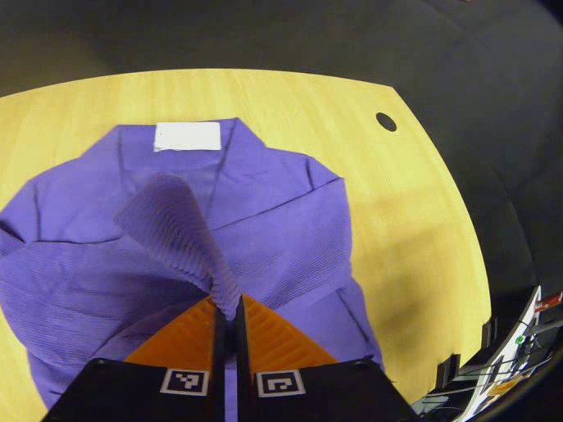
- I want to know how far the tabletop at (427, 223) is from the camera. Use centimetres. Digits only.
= 42.8
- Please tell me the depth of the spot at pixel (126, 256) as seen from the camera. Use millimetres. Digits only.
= 233
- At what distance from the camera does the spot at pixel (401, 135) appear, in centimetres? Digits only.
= 51.5
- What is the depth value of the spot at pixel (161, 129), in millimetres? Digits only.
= 324
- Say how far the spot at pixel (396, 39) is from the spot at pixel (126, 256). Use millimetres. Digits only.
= 598
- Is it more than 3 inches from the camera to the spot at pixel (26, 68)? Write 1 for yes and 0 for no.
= 1
